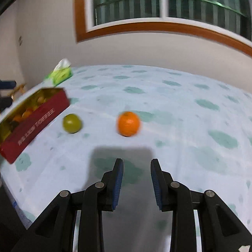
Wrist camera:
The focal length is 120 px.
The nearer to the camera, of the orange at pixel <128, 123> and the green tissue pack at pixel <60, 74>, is the orange.
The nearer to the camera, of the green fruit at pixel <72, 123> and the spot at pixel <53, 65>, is the green fruit at pixel <72, 123>.
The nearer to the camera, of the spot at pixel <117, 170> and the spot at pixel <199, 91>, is the spot at pixel <117, 170>.
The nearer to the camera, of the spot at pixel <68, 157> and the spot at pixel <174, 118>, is the spot at pixel <68, 157>.
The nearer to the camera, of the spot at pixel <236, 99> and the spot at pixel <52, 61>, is the spot at pixel <236, 99>.
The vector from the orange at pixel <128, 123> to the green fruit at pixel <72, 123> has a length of 10.1 centimeters.
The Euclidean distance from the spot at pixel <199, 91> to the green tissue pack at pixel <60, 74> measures 59.1 centimeters.
